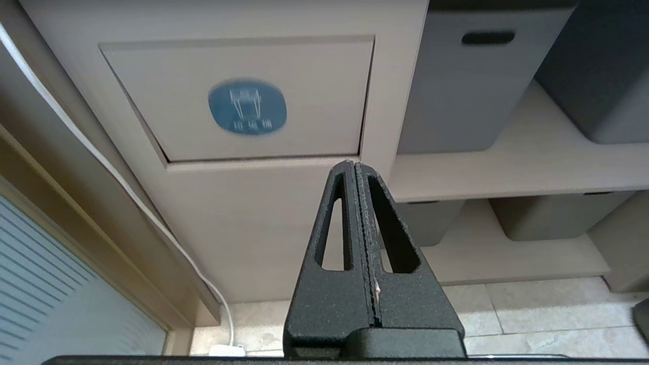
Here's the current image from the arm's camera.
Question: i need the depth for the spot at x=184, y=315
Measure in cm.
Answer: roughly 82.8 cm

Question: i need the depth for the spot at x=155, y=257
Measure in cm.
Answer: roughly 63.5 cm

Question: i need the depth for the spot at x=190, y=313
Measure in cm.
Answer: roughly 83.2 cm

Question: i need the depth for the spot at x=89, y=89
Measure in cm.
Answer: roughly 39.2 cm

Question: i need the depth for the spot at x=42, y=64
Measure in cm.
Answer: roughly 34.6 cm

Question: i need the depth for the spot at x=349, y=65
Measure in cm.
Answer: roughly 39.7 cm

